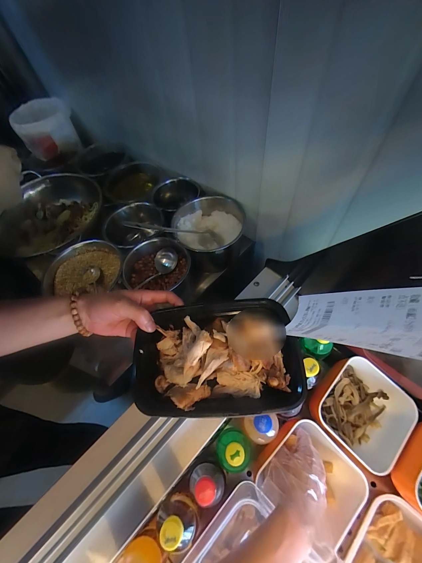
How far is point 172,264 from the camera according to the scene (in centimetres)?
56.6

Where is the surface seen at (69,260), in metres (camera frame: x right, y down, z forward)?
(-0.345, -0.052, 0.582)

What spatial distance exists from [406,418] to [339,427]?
0.406 ft

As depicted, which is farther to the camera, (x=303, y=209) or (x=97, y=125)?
(x=97, y=125)

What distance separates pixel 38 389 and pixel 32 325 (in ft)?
2.101

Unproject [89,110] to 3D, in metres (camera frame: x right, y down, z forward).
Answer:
(-0.412, -0.579, 0.807)

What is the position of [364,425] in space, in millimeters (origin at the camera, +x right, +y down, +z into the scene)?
(305, 285, 473)

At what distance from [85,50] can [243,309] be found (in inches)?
32.69

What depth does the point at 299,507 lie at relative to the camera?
0.314 metres

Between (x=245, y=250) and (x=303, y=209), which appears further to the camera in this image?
(x=245, y=250)

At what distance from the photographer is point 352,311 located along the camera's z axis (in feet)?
0.578

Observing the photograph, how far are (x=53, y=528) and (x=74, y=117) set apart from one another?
1189mm

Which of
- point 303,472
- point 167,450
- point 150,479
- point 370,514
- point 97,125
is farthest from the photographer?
point 97,125

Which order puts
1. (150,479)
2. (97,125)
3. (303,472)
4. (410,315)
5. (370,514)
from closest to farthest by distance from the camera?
(410,315) → (303,472) → (370,514) → (150,479) → (97,125)

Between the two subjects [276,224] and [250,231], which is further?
[250,231]

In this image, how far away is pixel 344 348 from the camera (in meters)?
0.514

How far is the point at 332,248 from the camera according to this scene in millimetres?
343

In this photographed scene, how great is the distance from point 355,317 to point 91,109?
993 millimetres

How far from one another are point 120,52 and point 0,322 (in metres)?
0.635

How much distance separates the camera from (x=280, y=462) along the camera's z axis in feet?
1.252

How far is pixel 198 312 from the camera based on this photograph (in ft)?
1.126

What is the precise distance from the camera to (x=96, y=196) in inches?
30.94

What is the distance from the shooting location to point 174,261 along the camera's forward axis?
1.840ft
